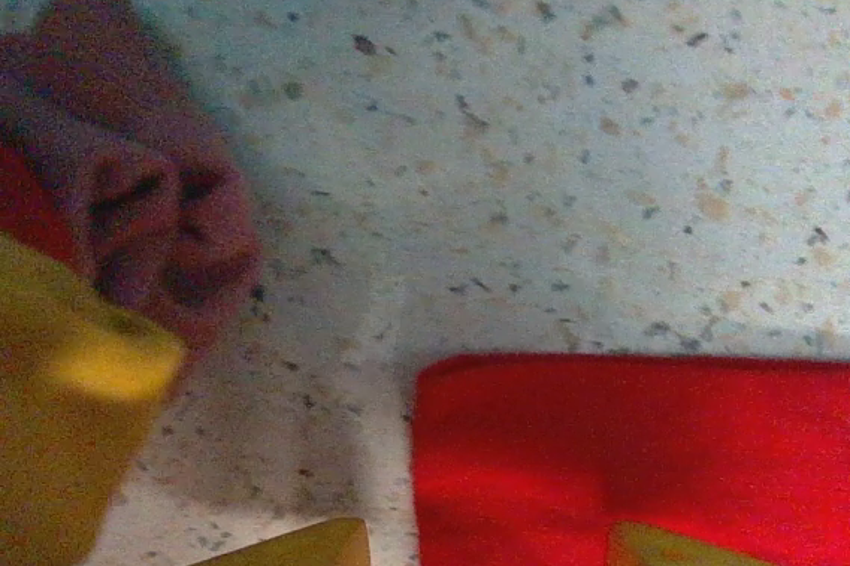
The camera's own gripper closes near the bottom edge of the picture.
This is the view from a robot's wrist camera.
Question: How far do I shift left or right to line up with the red cloth seen at [804, 466]?
Answer: right 55 millimeters

Question: How much reach is still needed along the approach axis to get level with the red cloth seen at [804, 466]?
Answer: about 12 millimeters

Question: What vertical offset, in the gripper frame, lies between the red cloth seen at [804, 466] and the gripper's approach axis?
Answer: up 8 millimeters

